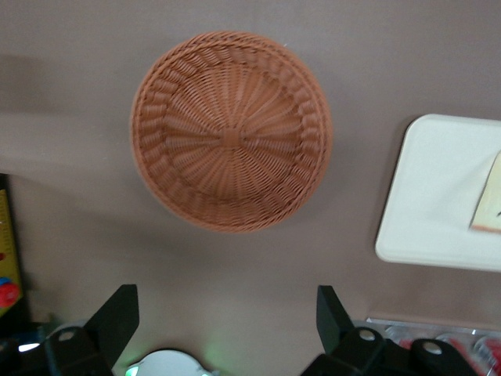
wrist camera: gripper needs up or down to point at the basket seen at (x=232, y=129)?
Answer:
up
Question for the scene: gripper goes 7 inches ahead in its facing direction — is the basket still beyond it? Answer yes or no.
Answer:
yes
